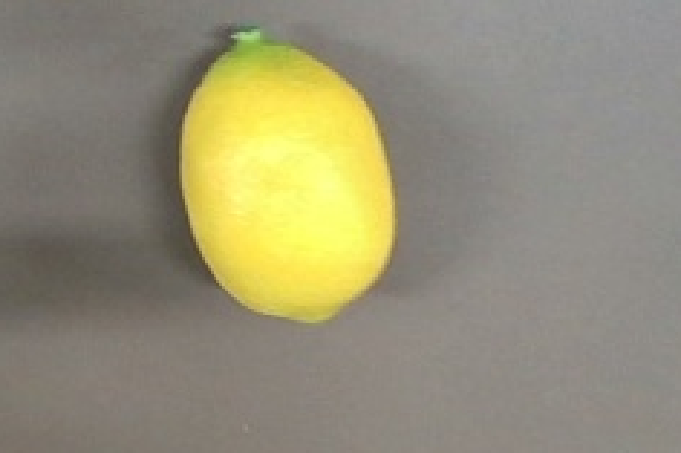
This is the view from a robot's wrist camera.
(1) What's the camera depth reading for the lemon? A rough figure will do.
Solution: It's 316 mm away.
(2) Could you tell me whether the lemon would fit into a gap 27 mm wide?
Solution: No.
